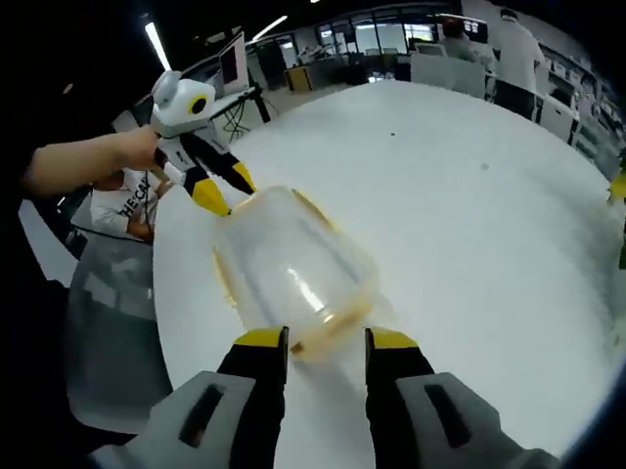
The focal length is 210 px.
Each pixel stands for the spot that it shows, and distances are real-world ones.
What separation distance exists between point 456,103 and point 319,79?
4422mm

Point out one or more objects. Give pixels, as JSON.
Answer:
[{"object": "grey chair", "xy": [108, 322]}, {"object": "container", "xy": [293, 269]}]

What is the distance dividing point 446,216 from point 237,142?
683 mm

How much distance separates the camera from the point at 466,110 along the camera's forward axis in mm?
428

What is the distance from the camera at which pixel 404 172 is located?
0.305 meters

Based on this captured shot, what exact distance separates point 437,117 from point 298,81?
4699 mm

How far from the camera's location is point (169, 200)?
0.522 metres

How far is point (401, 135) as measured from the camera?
1.255 feet

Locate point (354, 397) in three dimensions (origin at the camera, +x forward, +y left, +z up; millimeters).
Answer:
(146, -31, -143)

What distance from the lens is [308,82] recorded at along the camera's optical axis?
11.954 feet

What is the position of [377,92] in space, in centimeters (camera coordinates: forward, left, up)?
(64.6, -22.3, 57.5)

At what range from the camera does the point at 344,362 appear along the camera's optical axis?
6.68 inches

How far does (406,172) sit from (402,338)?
0.280 metres

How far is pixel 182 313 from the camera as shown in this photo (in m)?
0.250

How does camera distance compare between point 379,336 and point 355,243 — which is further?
point 355,243

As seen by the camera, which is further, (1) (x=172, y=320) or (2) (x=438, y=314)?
(1) (x=172, y=320)

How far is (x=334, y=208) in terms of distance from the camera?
29.4cm

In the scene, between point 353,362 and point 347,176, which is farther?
point 347,176
